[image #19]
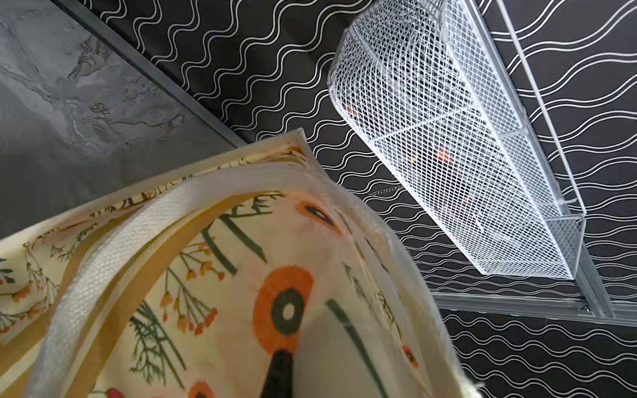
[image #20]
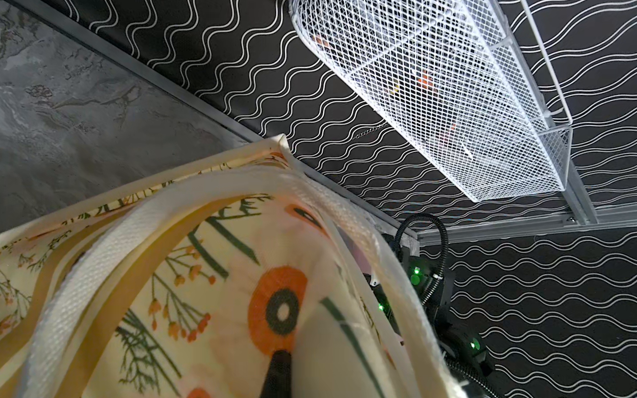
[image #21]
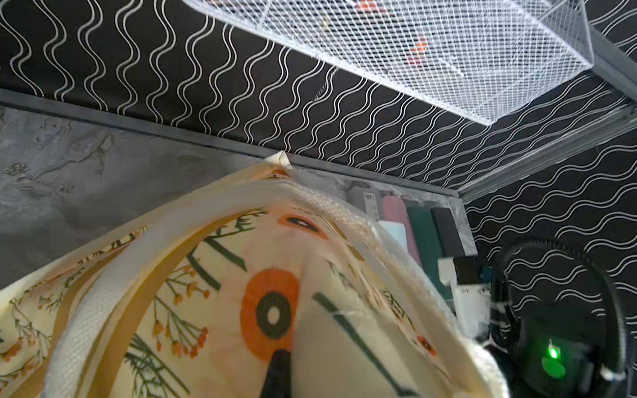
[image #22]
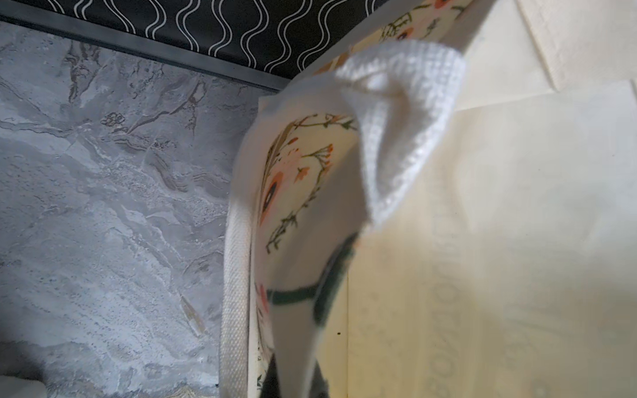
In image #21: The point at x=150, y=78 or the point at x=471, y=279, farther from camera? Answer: point at x=150, y=78
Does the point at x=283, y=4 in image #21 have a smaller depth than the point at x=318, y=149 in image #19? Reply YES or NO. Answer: YES
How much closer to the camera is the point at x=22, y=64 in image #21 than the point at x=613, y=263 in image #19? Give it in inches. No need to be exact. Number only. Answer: 9
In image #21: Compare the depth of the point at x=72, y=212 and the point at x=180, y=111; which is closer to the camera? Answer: point at x=72, y=212
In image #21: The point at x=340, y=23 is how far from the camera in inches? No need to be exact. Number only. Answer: 10
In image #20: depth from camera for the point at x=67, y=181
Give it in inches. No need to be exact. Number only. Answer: 14
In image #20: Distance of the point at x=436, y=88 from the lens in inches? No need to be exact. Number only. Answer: 11
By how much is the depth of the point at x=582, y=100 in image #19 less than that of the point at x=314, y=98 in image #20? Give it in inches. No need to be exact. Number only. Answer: 6
